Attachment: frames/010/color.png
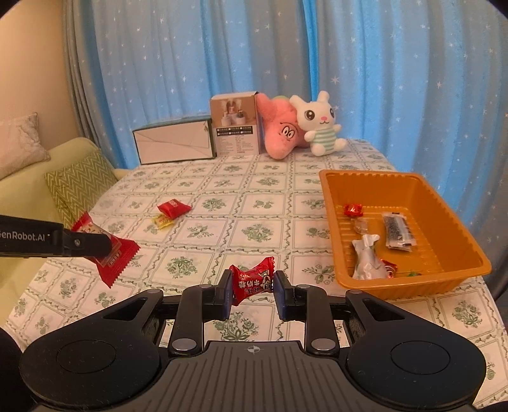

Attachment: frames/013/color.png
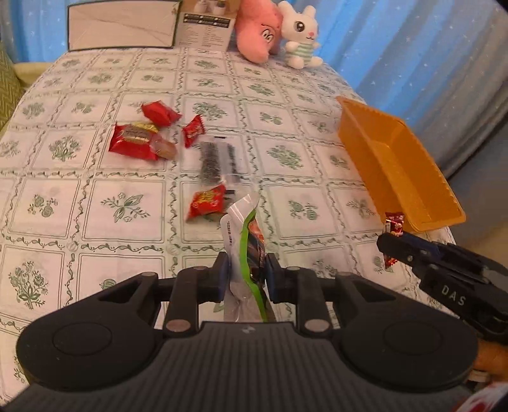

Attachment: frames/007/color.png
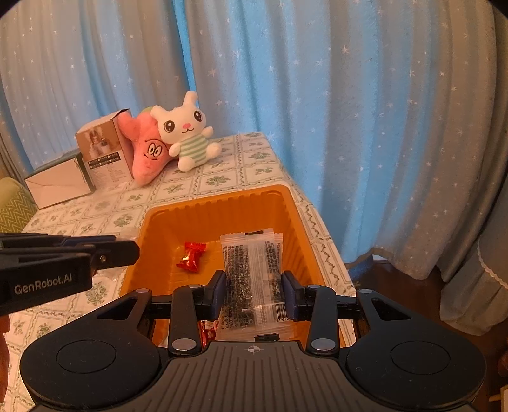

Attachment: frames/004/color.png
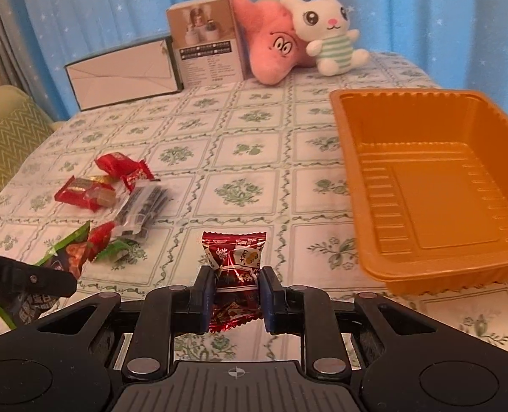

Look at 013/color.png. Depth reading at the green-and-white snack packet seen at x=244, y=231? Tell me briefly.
It's 127 millimetres away.
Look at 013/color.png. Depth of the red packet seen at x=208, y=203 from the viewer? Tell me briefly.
Depth: 225 millimetres.
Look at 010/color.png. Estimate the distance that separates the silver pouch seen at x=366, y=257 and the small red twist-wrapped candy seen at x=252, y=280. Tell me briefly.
The distance is about 213 millimetres.
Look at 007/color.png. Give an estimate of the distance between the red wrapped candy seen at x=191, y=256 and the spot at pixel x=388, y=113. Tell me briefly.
The distance is about 759 millimetres.
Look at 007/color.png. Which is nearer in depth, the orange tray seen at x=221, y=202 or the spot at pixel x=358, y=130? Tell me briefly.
The orange tray seen at x=221, y=202 is closest.
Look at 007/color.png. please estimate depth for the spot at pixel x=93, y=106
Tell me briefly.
It's about 751 millimetres away.
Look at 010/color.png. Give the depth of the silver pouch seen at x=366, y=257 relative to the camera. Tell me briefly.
Around 287 millimetres.
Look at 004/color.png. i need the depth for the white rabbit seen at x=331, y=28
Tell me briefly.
Roughly 521 millimetres from the viewpoint.
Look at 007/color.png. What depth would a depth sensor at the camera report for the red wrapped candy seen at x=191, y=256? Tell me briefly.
About 324 millimetres from the camera.
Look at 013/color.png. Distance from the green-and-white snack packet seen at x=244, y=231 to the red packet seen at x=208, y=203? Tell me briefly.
roughly 106 millimetres
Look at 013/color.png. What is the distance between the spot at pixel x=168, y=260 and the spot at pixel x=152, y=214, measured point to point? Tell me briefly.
My estimate is 51 millimetres.
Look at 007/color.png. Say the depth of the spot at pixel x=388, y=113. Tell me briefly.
Close to 652 millimetres.
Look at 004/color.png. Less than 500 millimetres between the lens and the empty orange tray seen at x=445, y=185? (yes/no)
Yes
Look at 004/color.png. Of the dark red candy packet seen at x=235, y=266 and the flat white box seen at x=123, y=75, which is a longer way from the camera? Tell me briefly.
The flat white box sits farther back.
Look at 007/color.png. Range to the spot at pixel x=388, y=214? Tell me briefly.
It's roughly 962 millimetres from the lens.
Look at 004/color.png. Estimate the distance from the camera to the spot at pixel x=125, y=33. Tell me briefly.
The spot at pixel x=125, y=33 sits about 924 millimetres away.
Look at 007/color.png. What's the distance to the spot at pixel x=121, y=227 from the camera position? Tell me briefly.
The camera is 426 millimetres from the spot at pixel x=121, y=227.
